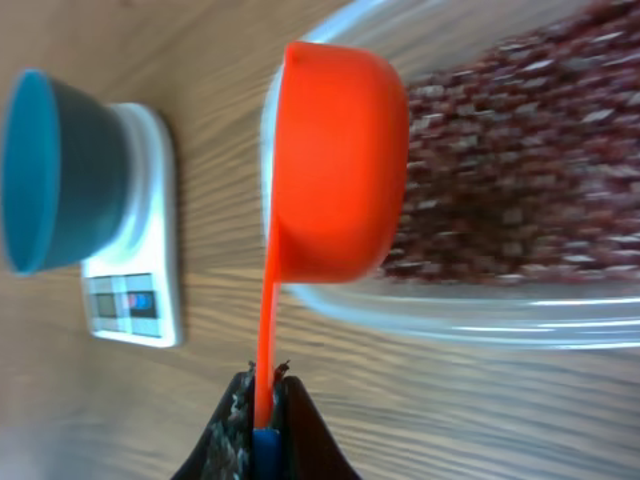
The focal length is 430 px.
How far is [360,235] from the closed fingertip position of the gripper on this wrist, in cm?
4.0

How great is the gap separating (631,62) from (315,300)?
178 mm

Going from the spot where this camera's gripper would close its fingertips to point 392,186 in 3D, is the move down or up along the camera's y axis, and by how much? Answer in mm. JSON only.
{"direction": "up", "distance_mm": 46}

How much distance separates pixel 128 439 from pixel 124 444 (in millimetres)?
12

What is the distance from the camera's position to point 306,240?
0.095 metres

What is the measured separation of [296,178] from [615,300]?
131mm

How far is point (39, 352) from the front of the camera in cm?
58.9

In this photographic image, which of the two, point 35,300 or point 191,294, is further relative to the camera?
point 35,300

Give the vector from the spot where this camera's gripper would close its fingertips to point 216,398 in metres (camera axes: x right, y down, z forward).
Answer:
(-0.069, 0.085, 0.227)

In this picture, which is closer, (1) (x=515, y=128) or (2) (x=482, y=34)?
(1) (x=515, y=128)

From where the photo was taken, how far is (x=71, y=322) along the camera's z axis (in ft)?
1.682

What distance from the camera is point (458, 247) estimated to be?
0.173 metres

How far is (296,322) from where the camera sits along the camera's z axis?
0.272 metres

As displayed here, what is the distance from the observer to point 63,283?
1.763 ft

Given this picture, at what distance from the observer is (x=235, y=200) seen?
1.033 feet

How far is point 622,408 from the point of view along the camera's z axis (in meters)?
0.169

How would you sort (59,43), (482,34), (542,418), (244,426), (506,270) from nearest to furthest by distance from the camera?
(244,426)
(506,270)
(542,418)
(482,34)
(59,43)

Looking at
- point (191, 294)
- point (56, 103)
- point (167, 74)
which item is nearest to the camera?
point (56, 103)

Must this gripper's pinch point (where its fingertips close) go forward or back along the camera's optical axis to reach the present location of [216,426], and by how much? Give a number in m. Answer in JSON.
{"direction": "back", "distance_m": 0.027}

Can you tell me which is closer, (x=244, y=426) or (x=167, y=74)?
(x=244, y=426)

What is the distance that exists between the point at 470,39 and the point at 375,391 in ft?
0.595

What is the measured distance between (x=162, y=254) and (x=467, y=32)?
260mm

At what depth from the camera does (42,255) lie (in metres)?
0.296

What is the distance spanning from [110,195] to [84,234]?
35mm

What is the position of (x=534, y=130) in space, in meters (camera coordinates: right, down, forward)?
(0.077, -0.040, 0.163)

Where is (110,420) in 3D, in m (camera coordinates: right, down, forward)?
(-0.222, 0.191, 0.437)

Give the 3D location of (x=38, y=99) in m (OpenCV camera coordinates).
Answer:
(-0.250, -0.125, 0.358)
